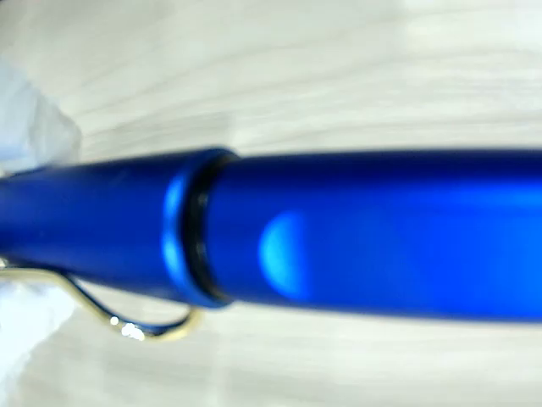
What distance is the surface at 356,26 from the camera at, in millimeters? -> 61
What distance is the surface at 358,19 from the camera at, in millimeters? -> 61
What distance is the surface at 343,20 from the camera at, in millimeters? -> 62
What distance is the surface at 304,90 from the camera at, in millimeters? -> 66
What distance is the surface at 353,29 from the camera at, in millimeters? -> 61
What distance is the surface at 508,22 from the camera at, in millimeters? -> 50
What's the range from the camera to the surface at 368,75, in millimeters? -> 61
